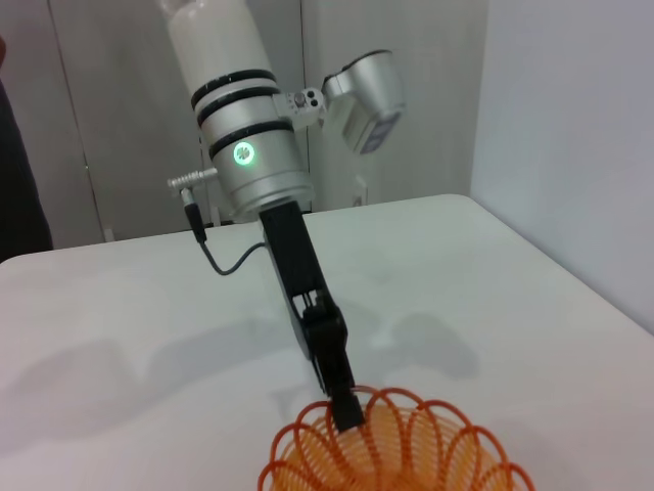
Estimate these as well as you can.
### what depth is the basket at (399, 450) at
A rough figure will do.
Roughly 420 mm from the viewpoint.

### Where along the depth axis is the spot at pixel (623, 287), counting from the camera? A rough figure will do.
The spot at pixel (623, 287) sits about 628 mm away.

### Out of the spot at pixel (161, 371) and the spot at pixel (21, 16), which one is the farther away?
The spot at pixel (21, 16) is the more distant one.

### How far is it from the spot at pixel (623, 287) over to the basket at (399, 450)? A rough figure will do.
Best guess: 338 mm.

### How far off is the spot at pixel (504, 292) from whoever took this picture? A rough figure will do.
I'd estimate 664 mm.

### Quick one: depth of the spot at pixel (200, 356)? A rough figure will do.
Somewhere near 560 mm.

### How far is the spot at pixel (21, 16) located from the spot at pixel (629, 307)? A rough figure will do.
Estimated: 1604 mm.

